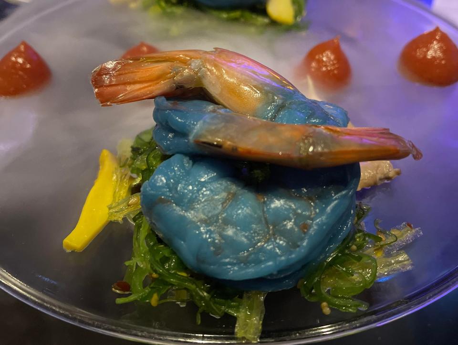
How wide is the red sauce dollop at [327, 65], for grasping purposes? A rough figure will do.
-> 16mm
Tell me how wide the blue dumpling at [244, 210] is.
(a) 195mm
(b) 41mm
(c) 19mm
(d) 89mm
-> b
What's nearer the camera in this picture, the shrimp tail at [145, 77] or the red sauce dollop at [327, 65]?
(a) the red sauce dollop
(b) the shrimp tail
-> b
What is the real-world size of the shrimp tail at [145, 77] at its longest? A rough figure will do.
-> 23mm
How wide is the shrimp tail at [145, 77] from the gripper's point of view? A rough figure will do.
-> 9mm
Say how far the red sauce dollop at [327, 65] is from the shrimp tail at [145, 77].
(a) 77mm
(b) 44mm
-> a
The green seaweed salad at [246, 306], length end to end?
(a) 562mm
(b) 136mm
(c) 67mm
(d) 276mm
-> c
